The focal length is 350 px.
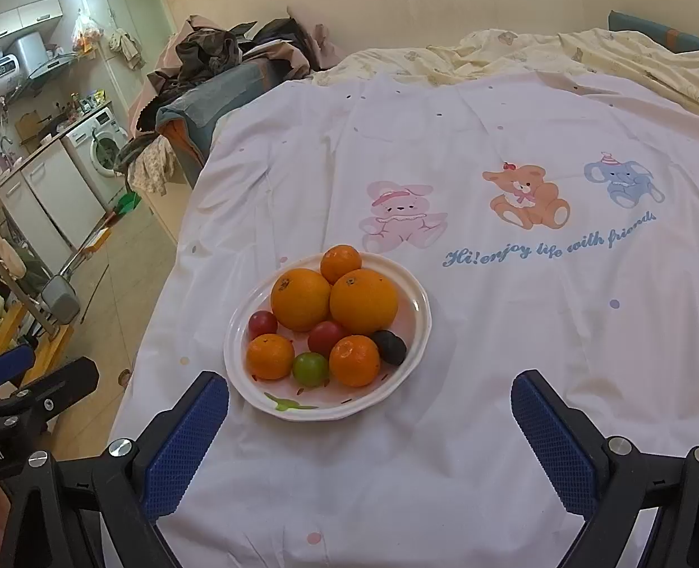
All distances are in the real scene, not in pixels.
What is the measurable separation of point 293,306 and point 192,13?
1839 millimetres

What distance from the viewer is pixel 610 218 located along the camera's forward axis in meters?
0.320

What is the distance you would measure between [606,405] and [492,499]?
116mm

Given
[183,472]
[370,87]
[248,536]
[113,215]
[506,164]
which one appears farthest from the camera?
[113,215]

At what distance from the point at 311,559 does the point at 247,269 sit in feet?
1.073

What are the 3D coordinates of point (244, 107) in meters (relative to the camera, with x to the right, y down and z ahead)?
(-0.238, -0.390, 0.675)

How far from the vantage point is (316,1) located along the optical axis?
3.963 ft

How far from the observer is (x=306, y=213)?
1.562 feet

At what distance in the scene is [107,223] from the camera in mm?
2150

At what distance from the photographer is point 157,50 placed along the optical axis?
2434mm

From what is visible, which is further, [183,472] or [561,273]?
[561,273]

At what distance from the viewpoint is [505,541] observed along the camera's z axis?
0.497 feet

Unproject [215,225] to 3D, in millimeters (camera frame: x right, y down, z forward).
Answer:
(-196, -84, 475)

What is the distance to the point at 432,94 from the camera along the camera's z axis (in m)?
0.711

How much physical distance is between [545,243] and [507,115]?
36.1 cm

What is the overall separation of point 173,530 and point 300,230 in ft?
1.247

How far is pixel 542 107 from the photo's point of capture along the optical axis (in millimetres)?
548

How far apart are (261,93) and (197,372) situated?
78.9 centimetres

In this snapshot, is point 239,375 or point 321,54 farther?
point 321,54

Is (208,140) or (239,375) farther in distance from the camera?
(208,140)

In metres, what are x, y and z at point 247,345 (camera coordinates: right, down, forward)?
(-0.103, 0.062, 0.335)

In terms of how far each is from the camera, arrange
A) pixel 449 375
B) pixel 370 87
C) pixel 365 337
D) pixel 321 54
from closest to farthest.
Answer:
pixel 449 375 < pixel 365 337 < pixel 370 87 < pixel 321 54

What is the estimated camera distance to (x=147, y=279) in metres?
1.426
